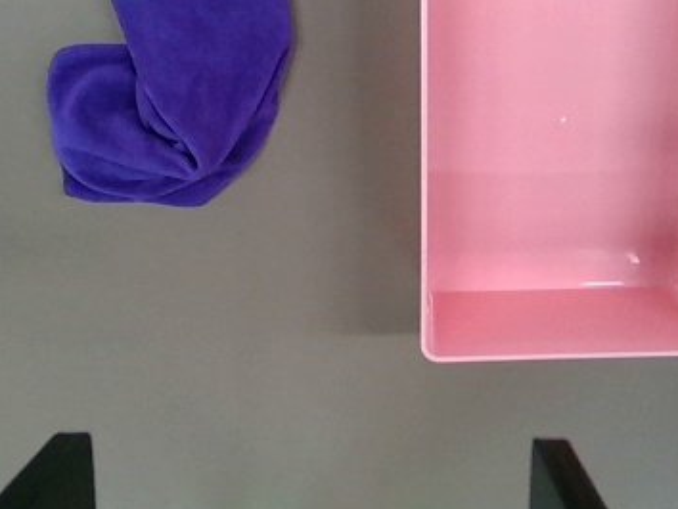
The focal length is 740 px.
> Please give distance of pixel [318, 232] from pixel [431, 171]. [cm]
11.0 centimeters
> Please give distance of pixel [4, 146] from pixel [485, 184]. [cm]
40.0 centimeters
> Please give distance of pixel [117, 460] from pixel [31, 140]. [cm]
31.7 centimeters
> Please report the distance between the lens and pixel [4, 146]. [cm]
61.6 centimeters
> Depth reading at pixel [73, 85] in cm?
58.0 centimeters
